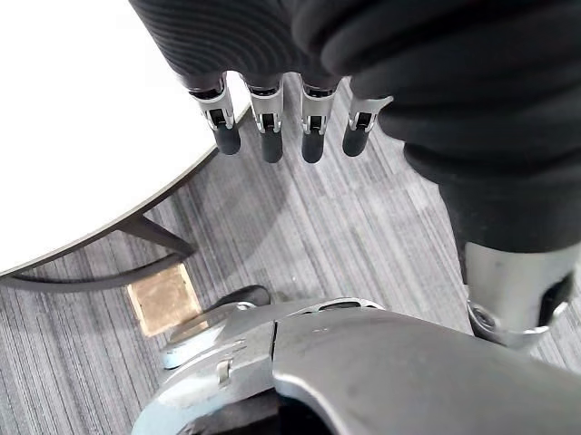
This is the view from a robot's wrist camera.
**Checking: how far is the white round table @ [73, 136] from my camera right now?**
approx. 10.3 inches

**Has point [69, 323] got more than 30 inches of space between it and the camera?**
no

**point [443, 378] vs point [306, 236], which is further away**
point [306, 236]

